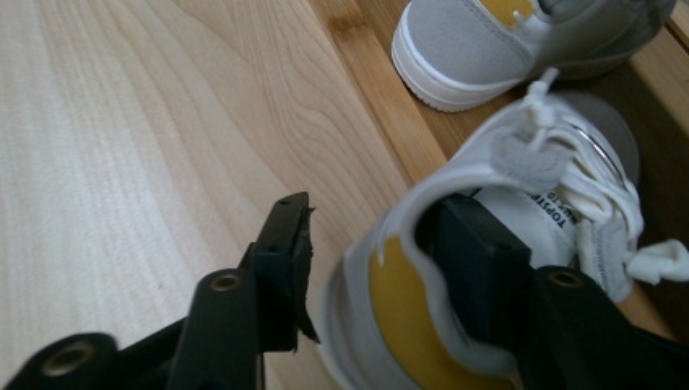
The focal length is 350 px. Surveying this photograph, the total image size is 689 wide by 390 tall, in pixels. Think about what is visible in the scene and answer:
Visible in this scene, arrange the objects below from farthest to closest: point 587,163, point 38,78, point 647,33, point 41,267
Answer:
point 647,33 > point 38,78 > point 41,267 > point 587,163

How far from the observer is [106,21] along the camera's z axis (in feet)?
0.58

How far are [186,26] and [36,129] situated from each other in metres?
0.08

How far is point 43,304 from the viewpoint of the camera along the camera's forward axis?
0.13 m

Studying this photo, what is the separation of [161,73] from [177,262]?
0.09 metres

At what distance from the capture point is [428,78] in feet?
0.56

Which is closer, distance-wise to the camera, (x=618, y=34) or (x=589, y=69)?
(x=618, y=34)

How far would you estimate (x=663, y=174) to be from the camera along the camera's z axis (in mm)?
191

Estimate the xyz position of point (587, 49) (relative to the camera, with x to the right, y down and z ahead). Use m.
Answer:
(0.117, -0.070, 0.169)

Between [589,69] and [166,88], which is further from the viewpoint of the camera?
[589,69]

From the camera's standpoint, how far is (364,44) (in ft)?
0.61

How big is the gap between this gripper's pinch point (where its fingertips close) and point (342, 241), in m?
0.05

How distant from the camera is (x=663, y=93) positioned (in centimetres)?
21.0

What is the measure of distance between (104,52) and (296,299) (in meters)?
0.17

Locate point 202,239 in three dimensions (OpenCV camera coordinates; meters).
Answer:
(-0.060, 0.019, 0.149)

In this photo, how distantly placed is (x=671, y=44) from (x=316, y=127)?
235 mm

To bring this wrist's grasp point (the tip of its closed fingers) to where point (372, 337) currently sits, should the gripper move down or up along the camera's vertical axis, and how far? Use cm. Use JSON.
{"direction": "down", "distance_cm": 2.8}

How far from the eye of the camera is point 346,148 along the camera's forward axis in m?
0.17

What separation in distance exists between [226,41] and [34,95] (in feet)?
0.29

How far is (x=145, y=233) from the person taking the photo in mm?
146

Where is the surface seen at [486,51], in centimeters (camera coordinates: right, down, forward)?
(6.2, -6.2, 15.2)

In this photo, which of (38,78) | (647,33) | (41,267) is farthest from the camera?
(647,33)

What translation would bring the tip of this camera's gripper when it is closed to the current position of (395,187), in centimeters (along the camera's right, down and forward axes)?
(1.6, -1.0, 5.6)

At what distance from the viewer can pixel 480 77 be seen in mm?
160

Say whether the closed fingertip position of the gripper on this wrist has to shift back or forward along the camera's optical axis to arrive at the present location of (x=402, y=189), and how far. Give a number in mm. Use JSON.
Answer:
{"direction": "forward", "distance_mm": 56}

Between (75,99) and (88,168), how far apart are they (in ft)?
0.12

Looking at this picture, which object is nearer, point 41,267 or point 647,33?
point 41,267
